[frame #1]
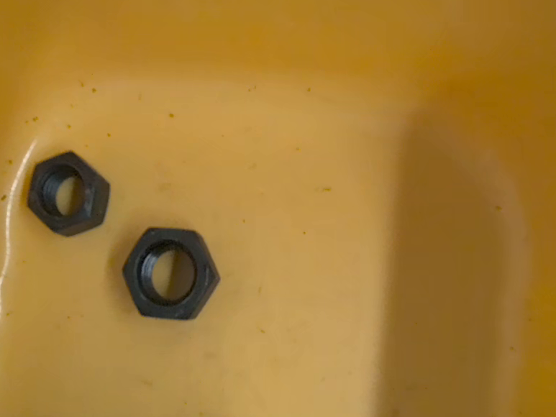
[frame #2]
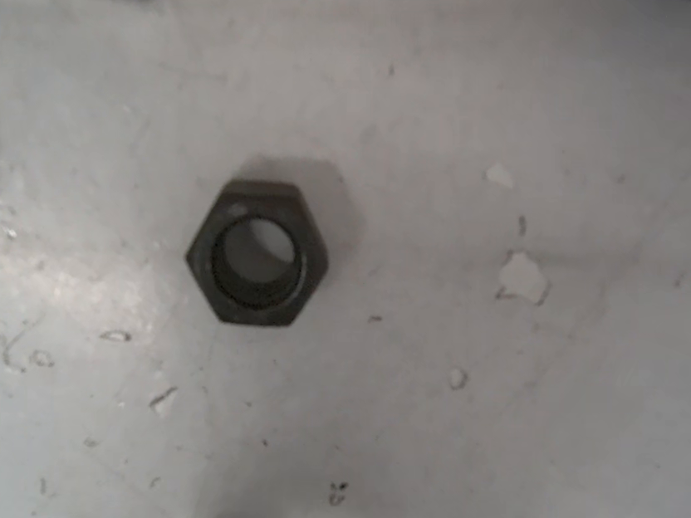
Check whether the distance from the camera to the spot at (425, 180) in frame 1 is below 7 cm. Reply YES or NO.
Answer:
NO.
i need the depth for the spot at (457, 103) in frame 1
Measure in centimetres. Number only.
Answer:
12.4
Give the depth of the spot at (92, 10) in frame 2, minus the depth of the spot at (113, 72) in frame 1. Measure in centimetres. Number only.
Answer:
-4.7
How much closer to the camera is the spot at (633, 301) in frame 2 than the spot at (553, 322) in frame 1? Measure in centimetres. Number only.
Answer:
2.5
